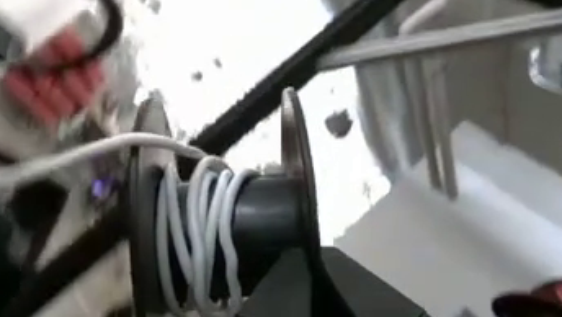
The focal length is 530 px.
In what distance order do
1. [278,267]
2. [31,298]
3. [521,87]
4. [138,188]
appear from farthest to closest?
[521,87]
[31,298]
[138,188]
[278,267]

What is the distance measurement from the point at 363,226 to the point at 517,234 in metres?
0.992

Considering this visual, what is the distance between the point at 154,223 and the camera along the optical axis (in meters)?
0.116

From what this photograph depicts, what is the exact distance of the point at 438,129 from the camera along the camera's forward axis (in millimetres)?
3323

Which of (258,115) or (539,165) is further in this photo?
(539,165)

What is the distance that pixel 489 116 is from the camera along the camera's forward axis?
11.865 ft

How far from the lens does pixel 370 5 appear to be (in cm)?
67.1

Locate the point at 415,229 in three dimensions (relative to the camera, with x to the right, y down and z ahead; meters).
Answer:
(0.903, 0.482, 3.597)

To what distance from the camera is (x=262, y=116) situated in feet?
2.051

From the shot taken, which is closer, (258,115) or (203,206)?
(203,206)

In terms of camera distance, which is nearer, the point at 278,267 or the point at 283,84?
the point at 278,267

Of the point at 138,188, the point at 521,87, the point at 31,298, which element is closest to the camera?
the point at 138,188

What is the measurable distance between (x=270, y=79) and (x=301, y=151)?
1.722 ft

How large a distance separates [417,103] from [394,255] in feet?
3.312

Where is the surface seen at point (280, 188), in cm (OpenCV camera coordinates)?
(0.0, 0.7, 11.9)

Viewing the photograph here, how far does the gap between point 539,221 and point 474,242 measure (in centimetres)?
39.9

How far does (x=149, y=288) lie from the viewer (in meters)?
0.110

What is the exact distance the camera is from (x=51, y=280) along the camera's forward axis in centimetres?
57.1

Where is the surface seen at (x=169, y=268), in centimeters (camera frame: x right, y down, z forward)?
(-2.5, 2.4, 11.4)

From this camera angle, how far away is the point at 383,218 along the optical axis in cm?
374.6

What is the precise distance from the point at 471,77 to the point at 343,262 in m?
3.676

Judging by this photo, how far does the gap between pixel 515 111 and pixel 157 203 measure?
3.611 m

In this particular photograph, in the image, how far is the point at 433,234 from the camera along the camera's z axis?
11.563ft
